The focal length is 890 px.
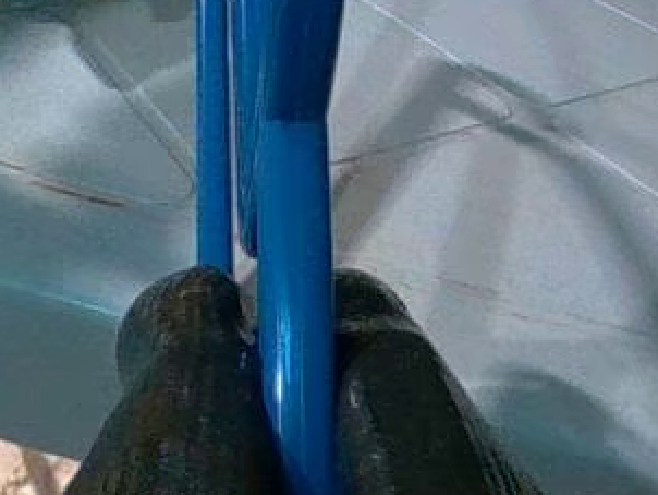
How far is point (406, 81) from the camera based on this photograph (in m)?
0.260

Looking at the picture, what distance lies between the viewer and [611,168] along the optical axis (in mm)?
240

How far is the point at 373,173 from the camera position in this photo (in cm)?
21.2

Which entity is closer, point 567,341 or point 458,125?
point 567,341

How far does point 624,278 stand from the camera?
0.197m

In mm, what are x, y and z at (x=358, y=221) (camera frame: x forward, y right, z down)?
(193, 6, -5)

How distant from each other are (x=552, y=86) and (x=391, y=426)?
9.15 inches

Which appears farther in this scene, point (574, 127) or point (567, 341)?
point (574, 127)

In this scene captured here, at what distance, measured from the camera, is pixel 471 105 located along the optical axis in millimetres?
256

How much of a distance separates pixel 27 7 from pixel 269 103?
184 millimetres

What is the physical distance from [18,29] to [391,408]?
0.632 ft

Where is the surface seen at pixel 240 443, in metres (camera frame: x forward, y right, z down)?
(0.064, -0.007, 0.014)

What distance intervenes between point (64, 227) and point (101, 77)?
0.064m

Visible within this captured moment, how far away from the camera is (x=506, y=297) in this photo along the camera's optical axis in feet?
0.597

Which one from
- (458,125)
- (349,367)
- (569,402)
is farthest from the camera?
(458,125)

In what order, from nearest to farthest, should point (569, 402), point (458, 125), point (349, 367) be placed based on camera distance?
point (349, 367)
point (569, 402)
point (458, 125)

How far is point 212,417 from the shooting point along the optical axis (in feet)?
0.215

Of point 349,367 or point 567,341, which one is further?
point 567,341

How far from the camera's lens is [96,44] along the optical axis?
0.747 feet

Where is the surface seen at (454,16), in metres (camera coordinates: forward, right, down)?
(0.320, 0.042, -0.080)

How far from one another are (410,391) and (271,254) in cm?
1.7

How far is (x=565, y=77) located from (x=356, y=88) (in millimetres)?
78

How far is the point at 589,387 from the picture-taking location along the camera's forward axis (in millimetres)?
165
